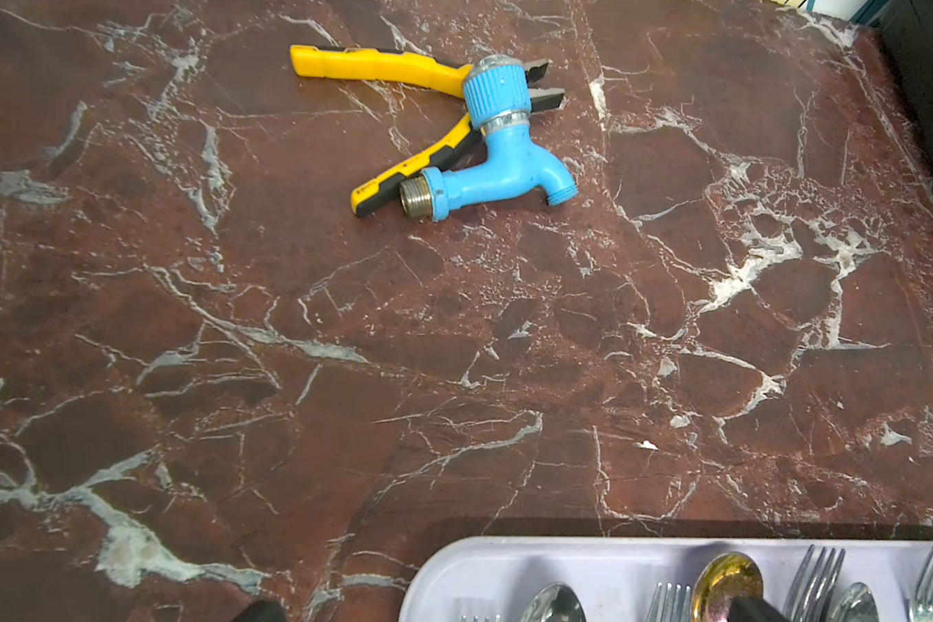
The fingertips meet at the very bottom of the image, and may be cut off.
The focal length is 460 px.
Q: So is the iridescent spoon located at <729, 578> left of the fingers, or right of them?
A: For alignment with the iridescent spoon located at <729, 578>, the direction of travel is right.
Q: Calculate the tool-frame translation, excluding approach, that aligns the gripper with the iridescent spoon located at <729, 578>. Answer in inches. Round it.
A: In the gripper's own frame, pointing the fingers straight at the iridescent spoon located at <729, 578> calls for a shift of 4 inches right and 4 inches down.
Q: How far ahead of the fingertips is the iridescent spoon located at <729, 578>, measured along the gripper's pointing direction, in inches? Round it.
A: The remaining forward travel before the fingers are even with the iridescent spoon located at <729, 578> is 4 inches.
